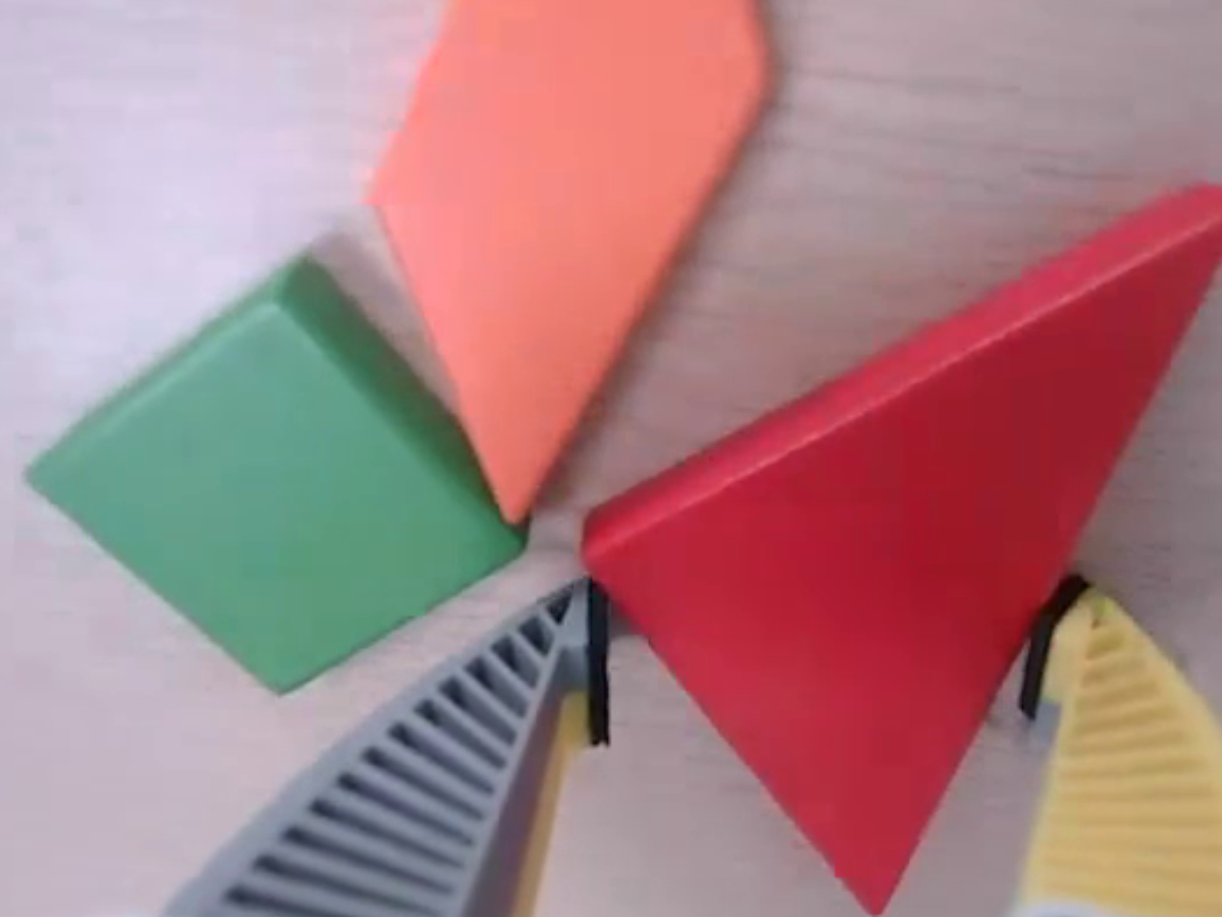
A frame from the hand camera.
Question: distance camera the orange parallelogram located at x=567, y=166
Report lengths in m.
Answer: 0.093 m

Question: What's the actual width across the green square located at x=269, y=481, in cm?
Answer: 3.5 cm

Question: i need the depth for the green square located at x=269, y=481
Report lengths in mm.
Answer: 103 mm

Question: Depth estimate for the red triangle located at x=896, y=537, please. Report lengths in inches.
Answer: 4.3 in

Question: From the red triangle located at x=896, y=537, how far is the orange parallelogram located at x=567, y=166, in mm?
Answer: 50 mm

